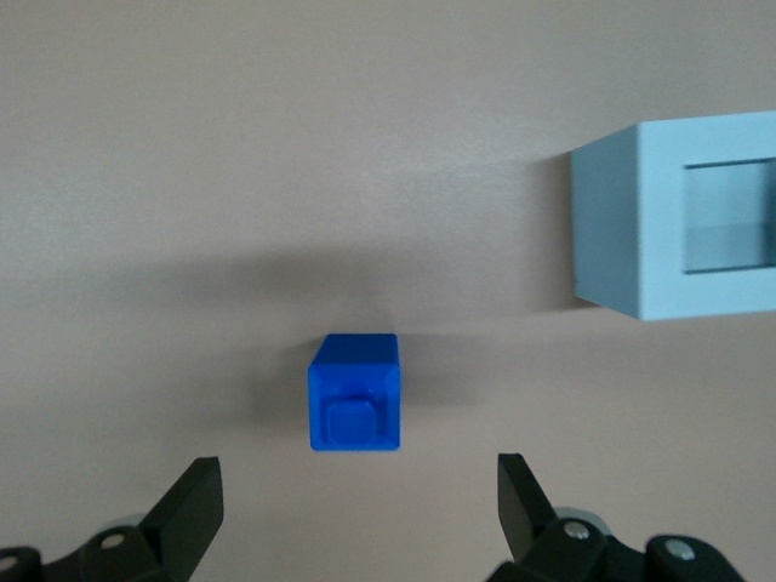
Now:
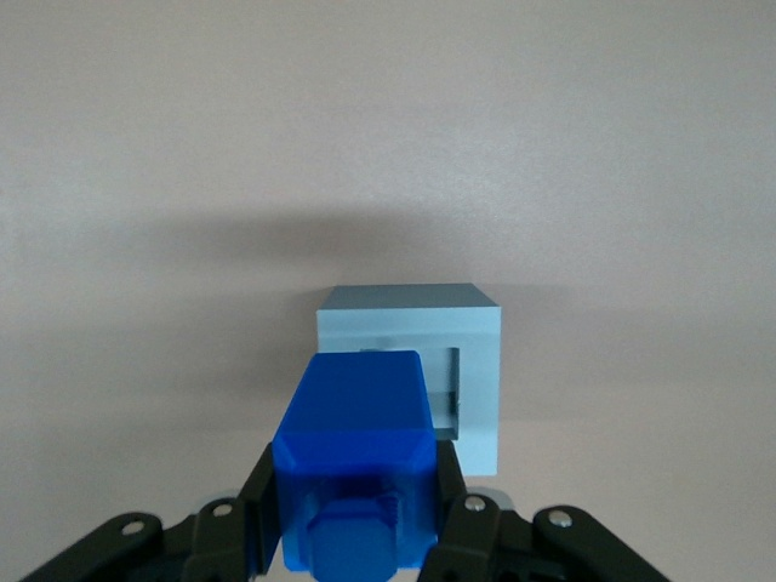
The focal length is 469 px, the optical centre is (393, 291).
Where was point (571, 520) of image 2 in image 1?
on the gripper
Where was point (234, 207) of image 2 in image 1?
[461, 70]
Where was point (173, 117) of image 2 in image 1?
out of view
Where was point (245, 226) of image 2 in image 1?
[473, 90]
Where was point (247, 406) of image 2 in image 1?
[474, 294]
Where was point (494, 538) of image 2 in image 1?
on the gripper
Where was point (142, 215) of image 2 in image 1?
[361, 84]
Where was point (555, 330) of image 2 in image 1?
out of view
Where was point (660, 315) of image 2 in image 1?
out of view
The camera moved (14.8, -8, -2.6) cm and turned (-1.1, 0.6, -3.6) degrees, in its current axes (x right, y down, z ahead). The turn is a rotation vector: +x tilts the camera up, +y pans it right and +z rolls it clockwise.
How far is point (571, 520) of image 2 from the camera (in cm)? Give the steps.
Match in image 1: it moves with the camera, so can't triangulate
Depth by eye ≈ 9.6 cm
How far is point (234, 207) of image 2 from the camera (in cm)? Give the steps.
Match in image 1: (461, 70)
Lens distortion: small
Without the rotation = (461, 70) rotated by (1.1, -0.6, 3.6) degrees = (471, 64)
Parallax in x = 471 − 234 = 237 px
Pixels from centre = 471 − 393 = 78 px
Depth = (focal length × move right − pixels from centre × move ahead) ÷ parallax = (469 × 14.8 − 78 × (-2.6)) ÷ 237 = (6941.2 − (-202.8)) ÷ 237 = 7144 ÷ 237 = 30.1 cm
